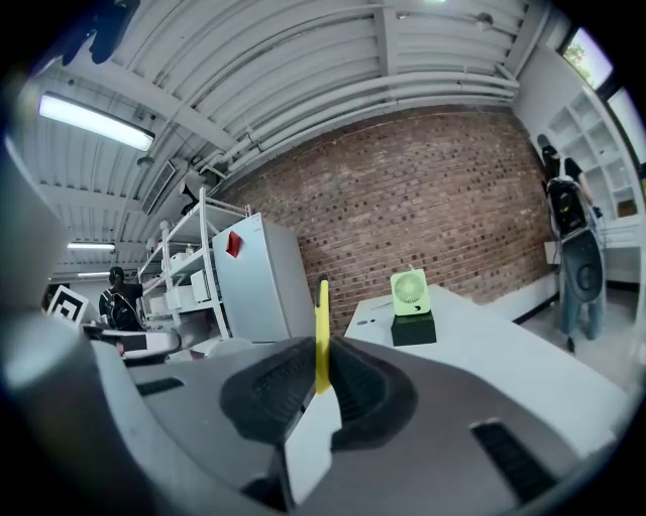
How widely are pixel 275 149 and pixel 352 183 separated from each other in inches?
37.56

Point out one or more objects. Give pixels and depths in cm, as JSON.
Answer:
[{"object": "brick wall", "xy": [445, 201], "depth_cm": 112.1}]

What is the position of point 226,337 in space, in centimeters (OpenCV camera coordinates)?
(-75.9, 58.4, 99.4)

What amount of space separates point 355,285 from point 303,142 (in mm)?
1701

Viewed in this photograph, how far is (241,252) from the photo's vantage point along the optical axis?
0.962 metres

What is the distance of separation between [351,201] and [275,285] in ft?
3.345

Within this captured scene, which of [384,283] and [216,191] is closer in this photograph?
[384,283]

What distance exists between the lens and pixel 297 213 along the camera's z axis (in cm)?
152.7

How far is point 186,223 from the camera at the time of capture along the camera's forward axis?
3.866 feet

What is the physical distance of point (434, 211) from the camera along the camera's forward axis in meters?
1.156

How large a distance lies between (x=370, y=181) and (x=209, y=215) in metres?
1.568

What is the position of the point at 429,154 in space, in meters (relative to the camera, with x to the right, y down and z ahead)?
(1.017, -1.043, 1.137)

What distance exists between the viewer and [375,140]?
1281 mm

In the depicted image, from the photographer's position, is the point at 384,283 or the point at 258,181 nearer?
the point at 384,283

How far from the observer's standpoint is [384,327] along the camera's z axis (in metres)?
0.631

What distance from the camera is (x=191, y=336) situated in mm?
1309

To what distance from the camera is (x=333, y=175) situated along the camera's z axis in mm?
1414

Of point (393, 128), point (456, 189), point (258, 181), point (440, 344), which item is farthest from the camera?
point (258, 181)
